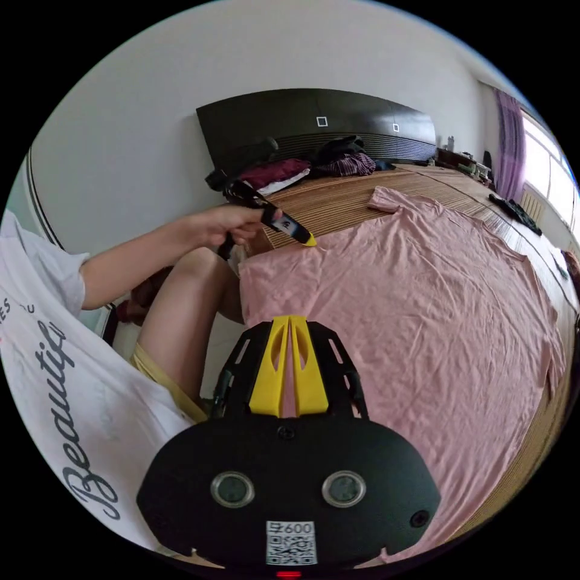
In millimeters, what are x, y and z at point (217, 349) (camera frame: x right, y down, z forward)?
(-548, 390, 1180)

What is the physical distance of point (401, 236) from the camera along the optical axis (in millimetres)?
480

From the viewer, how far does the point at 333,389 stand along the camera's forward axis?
6.4 centimetres

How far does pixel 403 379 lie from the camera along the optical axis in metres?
0.25

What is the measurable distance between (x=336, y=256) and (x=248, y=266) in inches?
9.96

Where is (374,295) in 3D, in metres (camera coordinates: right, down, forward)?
(0.198, -0.004, 0.371)

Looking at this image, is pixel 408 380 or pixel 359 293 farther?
pixel 359 293

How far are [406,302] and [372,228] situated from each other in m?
0.31

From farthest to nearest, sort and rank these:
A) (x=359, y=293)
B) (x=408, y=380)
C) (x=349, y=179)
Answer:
1. (x=349, y=179)
2. (x=359, y=293)
3. (x=408, y=380)

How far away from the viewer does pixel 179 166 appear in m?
0.90

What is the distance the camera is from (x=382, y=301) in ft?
1.17

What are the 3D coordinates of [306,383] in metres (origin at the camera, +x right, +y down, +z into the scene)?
(0.007, 0.037, 0.068)

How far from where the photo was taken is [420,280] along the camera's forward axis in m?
0.37

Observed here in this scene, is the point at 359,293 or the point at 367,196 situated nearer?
the point at 359,293

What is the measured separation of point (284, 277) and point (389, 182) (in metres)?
0.98

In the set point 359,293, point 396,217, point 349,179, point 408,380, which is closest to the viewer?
point 408,380

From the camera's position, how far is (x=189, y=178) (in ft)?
3.25

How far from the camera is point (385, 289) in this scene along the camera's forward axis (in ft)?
1.23

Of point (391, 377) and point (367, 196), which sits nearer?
point (391, 377)

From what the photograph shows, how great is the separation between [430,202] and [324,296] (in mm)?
826

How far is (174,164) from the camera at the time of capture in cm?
86.5

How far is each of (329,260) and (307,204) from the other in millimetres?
416

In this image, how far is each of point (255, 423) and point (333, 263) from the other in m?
0.45
